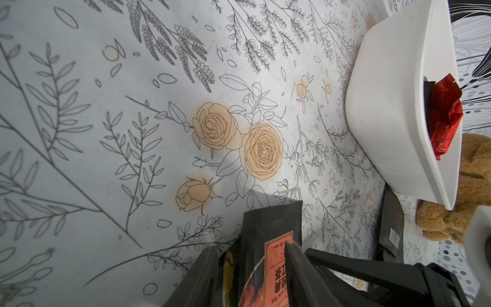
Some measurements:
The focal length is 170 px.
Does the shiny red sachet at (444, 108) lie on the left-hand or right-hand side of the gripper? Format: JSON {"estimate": "right"}
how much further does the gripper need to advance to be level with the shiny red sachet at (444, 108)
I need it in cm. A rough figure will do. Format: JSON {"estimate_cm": 15}
